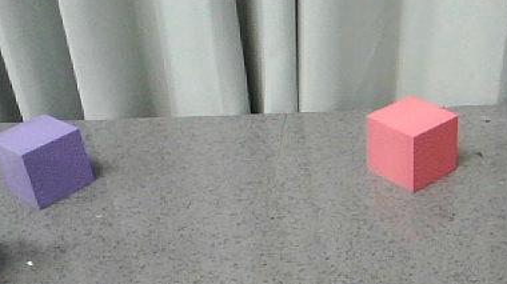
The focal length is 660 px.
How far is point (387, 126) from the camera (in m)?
0.600
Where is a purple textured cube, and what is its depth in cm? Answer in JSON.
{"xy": [44, 163], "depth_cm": 60.8}
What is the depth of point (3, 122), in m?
0.815
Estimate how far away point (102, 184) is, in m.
0.651
